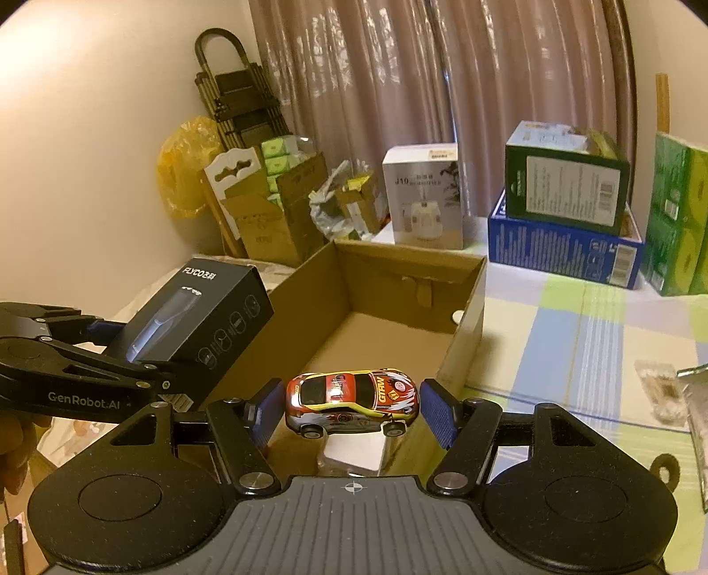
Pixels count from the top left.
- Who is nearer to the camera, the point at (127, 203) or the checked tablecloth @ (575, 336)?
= checked tablecloth @ (575, 336)
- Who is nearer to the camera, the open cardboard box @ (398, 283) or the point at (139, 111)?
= open cardboard box @ (398, 283)
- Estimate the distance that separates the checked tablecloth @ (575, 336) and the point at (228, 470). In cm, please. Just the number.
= 46.6
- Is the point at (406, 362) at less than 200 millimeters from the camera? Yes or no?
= No
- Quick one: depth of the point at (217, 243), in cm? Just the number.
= 165.4
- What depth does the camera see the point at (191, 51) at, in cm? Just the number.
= 121.3
